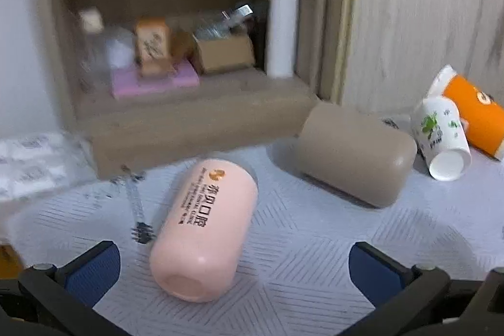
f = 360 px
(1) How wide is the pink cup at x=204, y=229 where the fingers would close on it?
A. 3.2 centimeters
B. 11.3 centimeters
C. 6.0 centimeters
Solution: C
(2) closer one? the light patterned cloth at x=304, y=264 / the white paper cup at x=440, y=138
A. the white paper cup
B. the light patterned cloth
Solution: B
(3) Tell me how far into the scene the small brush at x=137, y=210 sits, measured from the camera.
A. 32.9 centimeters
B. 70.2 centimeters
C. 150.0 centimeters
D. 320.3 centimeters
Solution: A
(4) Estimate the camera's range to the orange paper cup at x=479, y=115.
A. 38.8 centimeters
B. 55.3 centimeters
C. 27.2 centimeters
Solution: A
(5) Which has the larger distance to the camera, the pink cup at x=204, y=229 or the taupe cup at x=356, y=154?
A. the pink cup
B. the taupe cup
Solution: B
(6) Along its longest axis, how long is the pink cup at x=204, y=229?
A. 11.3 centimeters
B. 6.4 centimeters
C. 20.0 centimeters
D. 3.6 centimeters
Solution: A
